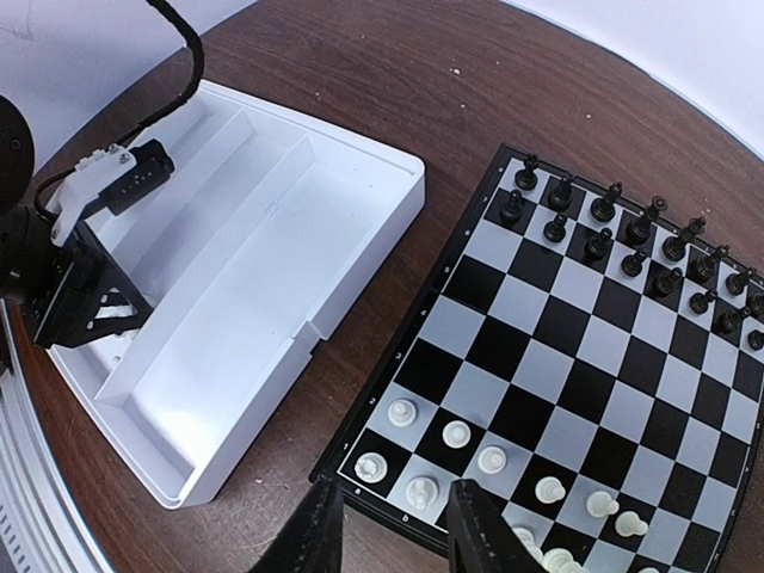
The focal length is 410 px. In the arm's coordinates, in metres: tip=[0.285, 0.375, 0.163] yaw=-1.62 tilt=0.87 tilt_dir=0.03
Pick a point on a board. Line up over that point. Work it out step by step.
Board: pixel (573, 346)
Spot straight below the gripper: (415, 482)
Offset right in the image: about 0.102 m
Offset up in the image: about 0.074 m
Image right, in the arm's axes = (cos(yaw), sin(yaw)) = (cos(-1.62), sin(-1.62)) = (-0.049, -0.999)
Image up, in the arm's axes = (-sin(yaw), cos(yaw)) = (0.999, -0.049)
Move = offset right * image right + offset up * image up = 0.102 * (-0.049, -0.999) + 0.074 * (0.999, -0.049) = (0.069, -0.106) m
Goal = tip + move = (0.285, 0.375) + (0.069, -0.106) = (0.354, 0.269) m
Distance to move = sqrt(0.069^2 + (-0.106)^2) = 0.126 m
Lined up before the move (within 0.02 m)? 0.126 >= 0.02, so no
